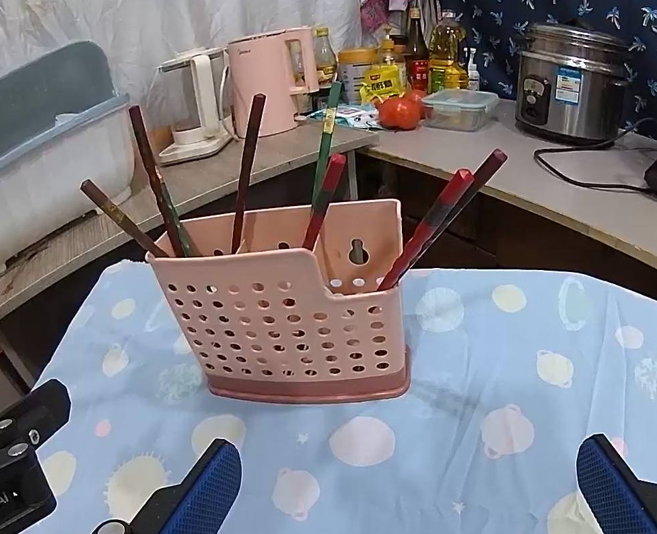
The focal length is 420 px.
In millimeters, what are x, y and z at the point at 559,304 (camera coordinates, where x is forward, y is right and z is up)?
(364, 224, -32)

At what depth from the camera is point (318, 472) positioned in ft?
0.910

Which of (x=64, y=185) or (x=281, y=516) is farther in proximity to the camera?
(x=64, y=185)

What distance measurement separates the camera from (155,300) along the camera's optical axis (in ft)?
1.596

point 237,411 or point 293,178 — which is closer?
point 237,411

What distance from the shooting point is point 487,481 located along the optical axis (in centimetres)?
24.4

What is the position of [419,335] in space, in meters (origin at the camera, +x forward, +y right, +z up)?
(0.372, 0.083, -0.062)

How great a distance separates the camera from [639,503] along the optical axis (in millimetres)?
55

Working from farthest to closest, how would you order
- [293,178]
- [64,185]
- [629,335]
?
[293,178] → [64,185] → [629,335]

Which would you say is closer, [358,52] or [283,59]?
[283,59]

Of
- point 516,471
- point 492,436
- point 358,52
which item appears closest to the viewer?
point 516,471

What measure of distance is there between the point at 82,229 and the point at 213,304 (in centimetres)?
48.4

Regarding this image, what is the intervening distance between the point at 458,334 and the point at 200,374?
0.821ft

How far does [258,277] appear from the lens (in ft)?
0.900

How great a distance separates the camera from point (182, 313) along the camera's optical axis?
317 millimetres

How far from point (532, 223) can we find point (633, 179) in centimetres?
22.7

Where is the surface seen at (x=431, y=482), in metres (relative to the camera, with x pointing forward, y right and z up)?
(0.254, 0.067, -0.148)

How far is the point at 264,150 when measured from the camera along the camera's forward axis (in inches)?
31.01

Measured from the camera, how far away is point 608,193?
554mm

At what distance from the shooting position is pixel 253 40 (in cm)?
77.2

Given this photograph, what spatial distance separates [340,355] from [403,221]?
2.355 ft

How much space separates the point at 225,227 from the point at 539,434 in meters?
0.294

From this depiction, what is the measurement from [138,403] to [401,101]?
784mm
